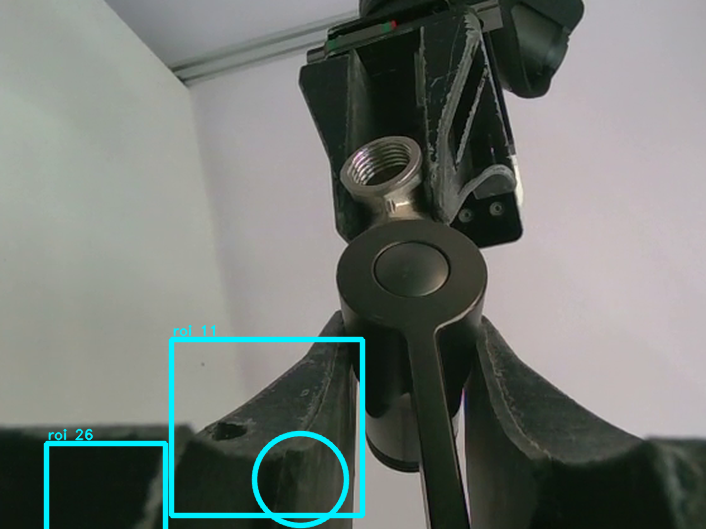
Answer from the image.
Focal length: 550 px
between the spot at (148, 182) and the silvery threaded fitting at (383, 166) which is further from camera the spot at (148, 182)
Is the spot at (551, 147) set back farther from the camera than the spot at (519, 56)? yes
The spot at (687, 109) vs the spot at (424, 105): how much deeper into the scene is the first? ~58.6 centimetres
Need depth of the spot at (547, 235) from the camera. ~75.6 centimetres
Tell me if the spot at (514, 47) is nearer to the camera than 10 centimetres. no
